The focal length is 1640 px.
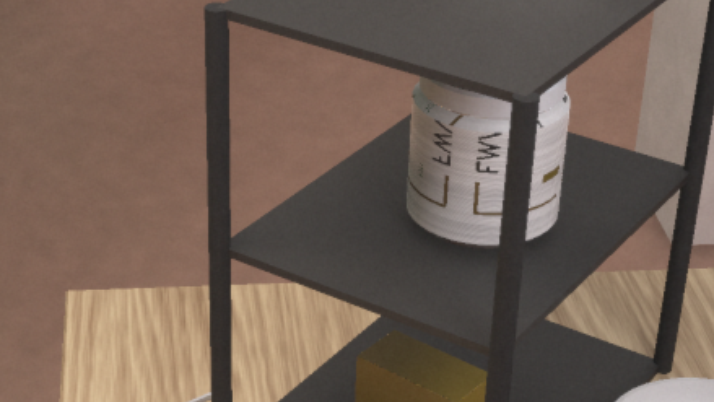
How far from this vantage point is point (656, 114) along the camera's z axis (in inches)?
97.34

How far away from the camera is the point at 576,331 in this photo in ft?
3.640

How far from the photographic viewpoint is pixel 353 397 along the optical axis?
3.392 ft

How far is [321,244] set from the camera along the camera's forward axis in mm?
919

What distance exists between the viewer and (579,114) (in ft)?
9.133

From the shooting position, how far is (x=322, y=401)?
40.54 inches

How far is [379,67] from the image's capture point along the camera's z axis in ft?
9.602

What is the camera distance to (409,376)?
962 mm

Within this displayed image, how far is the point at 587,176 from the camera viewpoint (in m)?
0.999
